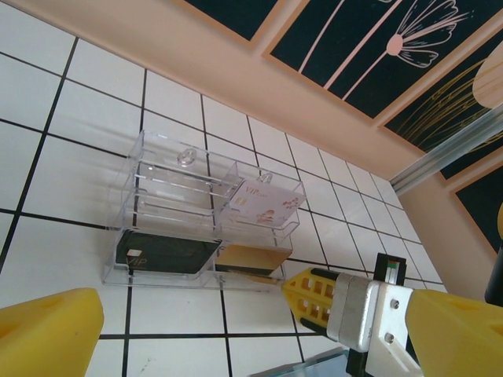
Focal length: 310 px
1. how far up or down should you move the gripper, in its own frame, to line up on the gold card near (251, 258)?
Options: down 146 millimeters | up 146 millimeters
down 146 millimeters
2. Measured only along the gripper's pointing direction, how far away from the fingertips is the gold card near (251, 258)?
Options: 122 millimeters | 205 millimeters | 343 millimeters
205 millimeters
